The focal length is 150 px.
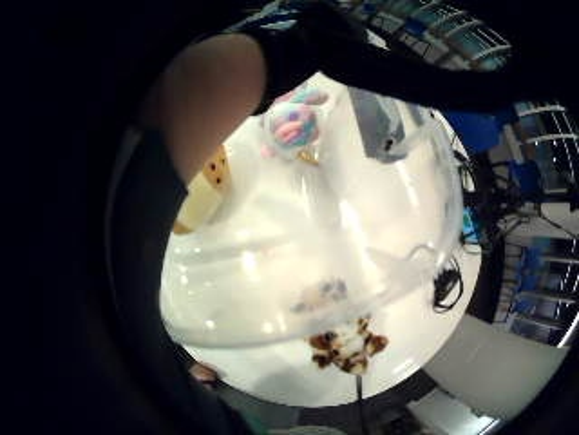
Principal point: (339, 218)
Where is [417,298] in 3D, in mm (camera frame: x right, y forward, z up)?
(176, 275, -178)

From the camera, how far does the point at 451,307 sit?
0.217 m

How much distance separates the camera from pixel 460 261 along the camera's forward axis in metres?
0.316

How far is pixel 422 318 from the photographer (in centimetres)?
27.8

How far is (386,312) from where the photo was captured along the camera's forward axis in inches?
10.19

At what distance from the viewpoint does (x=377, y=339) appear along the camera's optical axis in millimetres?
209

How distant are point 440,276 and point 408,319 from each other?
12.9 centimetres

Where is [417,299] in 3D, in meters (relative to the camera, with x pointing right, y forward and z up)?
(0.177, 0.275, -0.183)

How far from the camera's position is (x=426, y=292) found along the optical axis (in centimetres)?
28.1

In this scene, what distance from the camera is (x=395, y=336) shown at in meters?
0.261

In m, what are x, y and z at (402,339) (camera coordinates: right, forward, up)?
(0.156, 0.264, -0.298)

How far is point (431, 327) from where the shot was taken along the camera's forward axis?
0.928ft

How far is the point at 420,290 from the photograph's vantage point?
0.278 m
